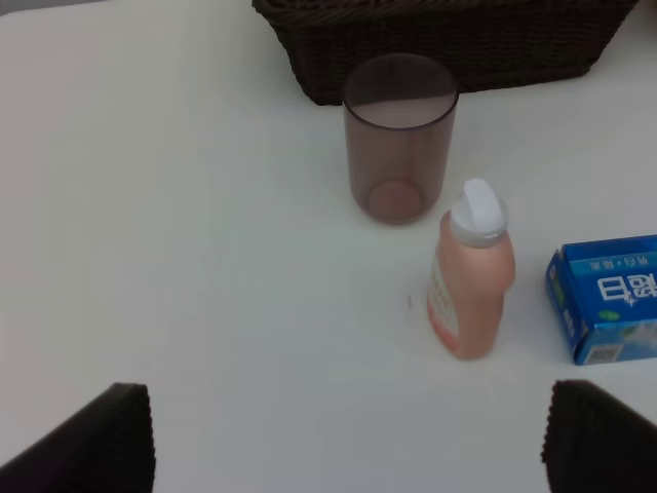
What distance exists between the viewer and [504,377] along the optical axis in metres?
0.38

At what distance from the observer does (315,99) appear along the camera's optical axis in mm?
519

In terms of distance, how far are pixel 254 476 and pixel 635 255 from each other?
252mm

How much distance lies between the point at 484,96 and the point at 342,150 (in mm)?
134

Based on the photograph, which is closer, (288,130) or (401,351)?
(401,351)

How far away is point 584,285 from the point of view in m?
0.36

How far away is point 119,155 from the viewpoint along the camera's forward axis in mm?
497

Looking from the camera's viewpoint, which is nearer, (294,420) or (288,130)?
(294,420)

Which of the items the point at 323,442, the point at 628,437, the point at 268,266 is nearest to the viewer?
the point at 628,437

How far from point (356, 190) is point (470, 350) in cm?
13.5

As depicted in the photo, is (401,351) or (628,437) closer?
(628,437)

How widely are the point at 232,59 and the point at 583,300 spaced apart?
14.51 inches

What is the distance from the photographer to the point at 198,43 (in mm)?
577

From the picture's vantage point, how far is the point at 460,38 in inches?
18.52

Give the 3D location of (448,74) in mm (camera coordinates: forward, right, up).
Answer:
(383, 73, 103)

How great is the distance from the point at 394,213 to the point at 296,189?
83 millimetres

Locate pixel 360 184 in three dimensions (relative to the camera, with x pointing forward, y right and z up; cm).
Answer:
(42.1, 2.1, 4.0)

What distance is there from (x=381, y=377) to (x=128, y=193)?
237 millimetres

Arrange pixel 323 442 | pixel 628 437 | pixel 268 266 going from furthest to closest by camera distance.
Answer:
pixel 268 266
pixel 323 442
pixel 628 437

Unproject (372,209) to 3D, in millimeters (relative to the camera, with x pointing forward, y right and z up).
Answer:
(435, 30, 24)

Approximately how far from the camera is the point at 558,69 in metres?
0.52

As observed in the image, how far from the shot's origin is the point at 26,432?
36.8 centimetres

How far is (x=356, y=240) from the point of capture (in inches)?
17.42
